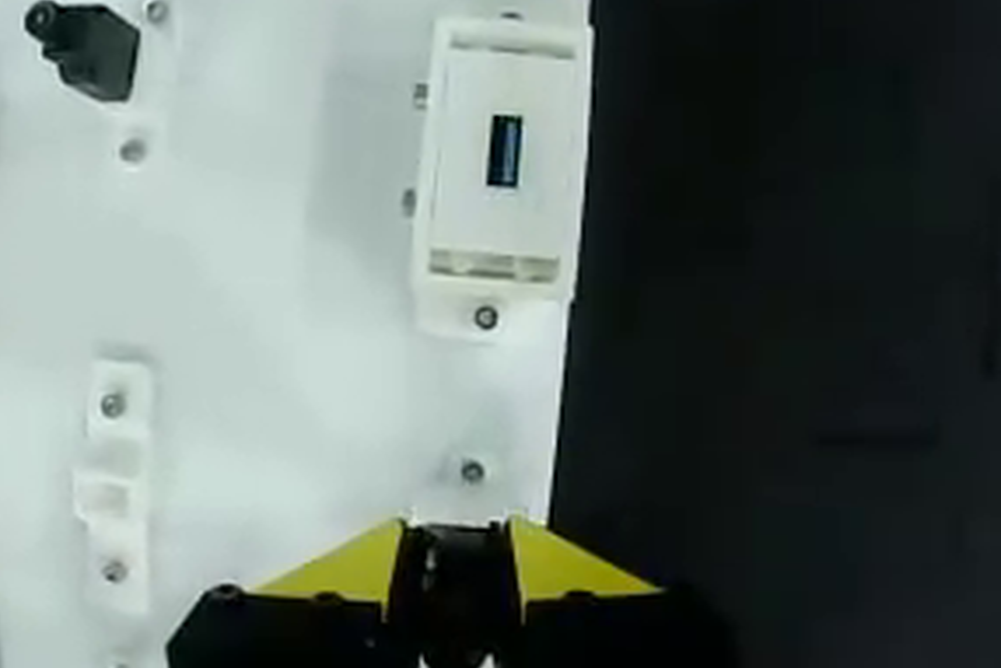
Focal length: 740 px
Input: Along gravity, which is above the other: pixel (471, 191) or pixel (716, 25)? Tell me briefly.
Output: The one that's higher is pixel (471, 191).
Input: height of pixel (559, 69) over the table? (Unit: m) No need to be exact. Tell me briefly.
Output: Relative to the table, the height of pixel (559, 69) is 0.03 metres.
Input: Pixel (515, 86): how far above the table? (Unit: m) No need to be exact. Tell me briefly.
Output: Measured up from the table, pixel (515, 86) is at 0.03 metres.
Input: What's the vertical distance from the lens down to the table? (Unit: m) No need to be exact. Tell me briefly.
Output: The camera is 0.16 metres above the table.
